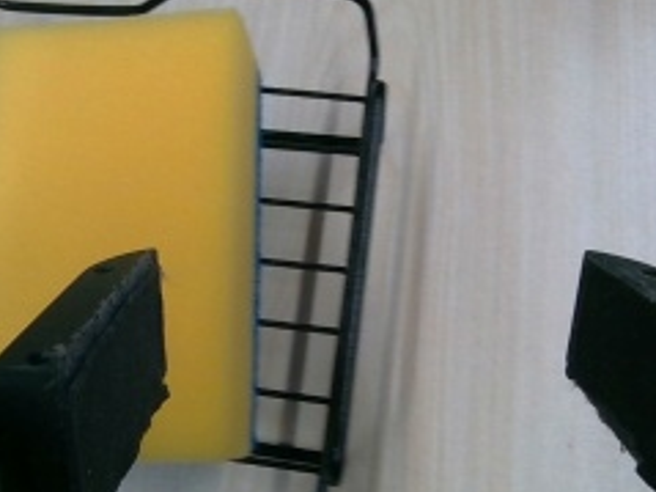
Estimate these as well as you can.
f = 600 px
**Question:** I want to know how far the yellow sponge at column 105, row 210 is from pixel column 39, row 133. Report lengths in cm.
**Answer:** 2.8

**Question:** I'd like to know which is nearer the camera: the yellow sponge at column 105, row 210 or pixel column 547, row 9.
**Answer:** yellow sponge at column 105, row 210

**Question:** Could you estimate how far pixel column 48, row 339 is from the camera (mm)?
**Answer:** 68

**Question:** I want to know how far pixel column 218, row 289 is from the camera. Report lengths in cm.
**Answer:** 13.8

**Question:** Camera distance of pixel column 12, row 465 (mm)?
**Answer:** 66

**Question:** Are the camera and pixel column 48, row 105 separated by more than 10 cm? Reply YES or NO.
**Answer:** YES

